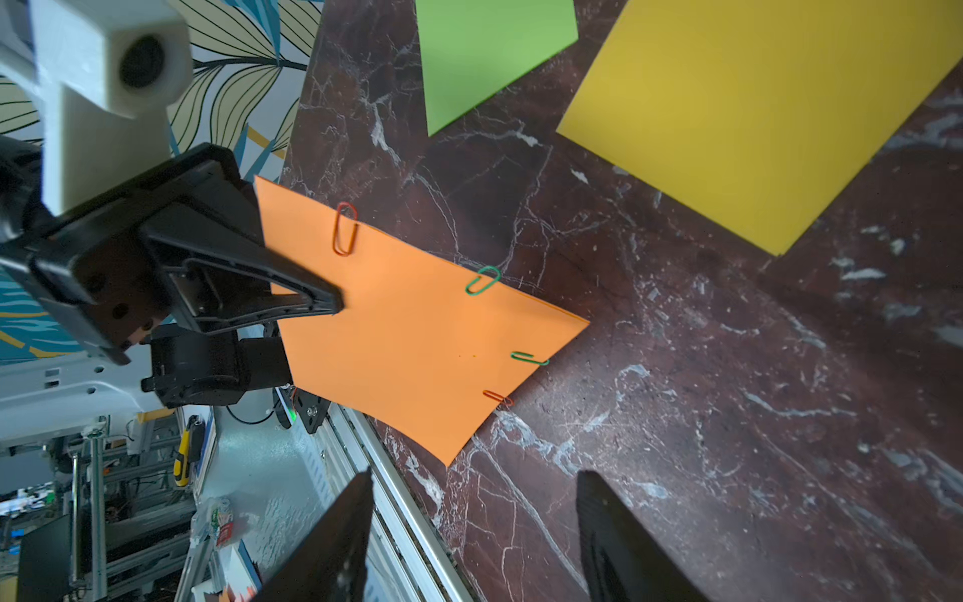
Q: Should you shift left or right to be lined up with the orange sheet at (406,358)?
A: Left
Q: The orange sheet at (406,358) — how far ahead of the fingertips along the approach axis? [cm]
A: 10.5 cm
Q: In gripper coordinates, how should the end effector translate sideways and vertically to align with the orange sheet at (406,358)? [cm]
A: 4.2 cm to the left, then 3.5 cm down
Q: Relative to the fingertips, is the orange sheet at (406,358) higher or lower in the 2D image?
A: Higher
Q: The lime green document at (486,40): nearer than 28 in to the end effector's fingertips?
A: Yes
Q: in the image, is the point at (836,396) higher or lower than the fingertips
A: Higher
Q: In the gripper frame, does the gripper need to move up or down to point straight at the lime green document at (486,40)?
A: Up
